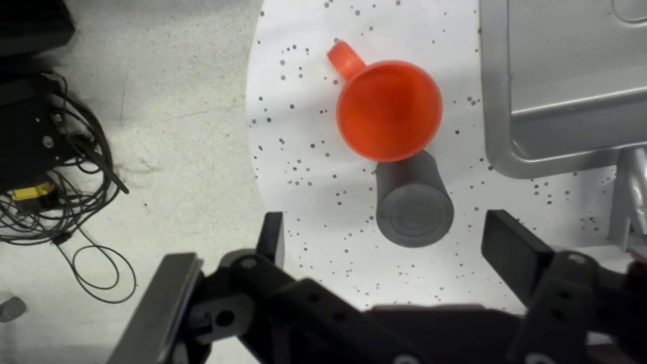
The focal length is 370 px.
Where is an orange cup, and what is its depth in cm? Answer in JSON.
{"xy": [388, 112], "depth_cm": 24.2}
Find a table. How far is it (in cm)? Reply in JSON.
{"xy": [321, 199], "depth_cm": 28.2}
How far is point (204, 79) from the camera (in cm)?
83.7
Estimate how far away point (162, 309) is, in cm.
9.2
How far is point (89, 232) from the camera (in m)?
1.07
